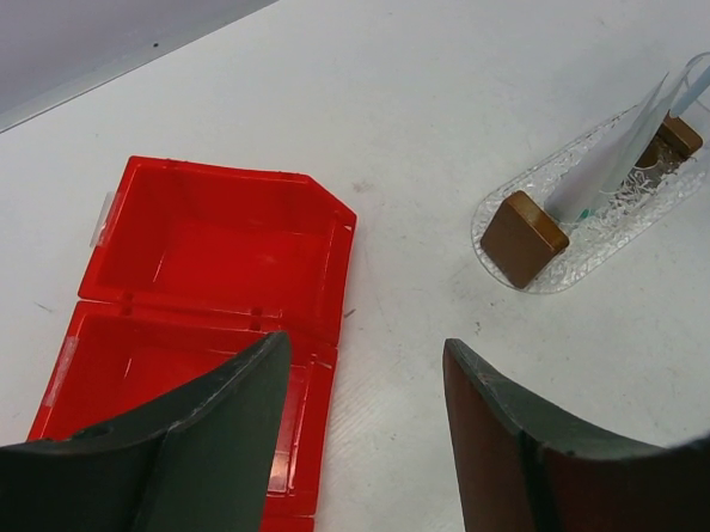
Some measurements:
### In which lateral direction, left or right, does the brown block seen at (521, 239) sit relative to the gripper?
right

### Ignoring left-right and up-down, how far ahead of the fingers along the gripper's pointing direction is the brown block seen at (521, 239) (cm)?
19.0

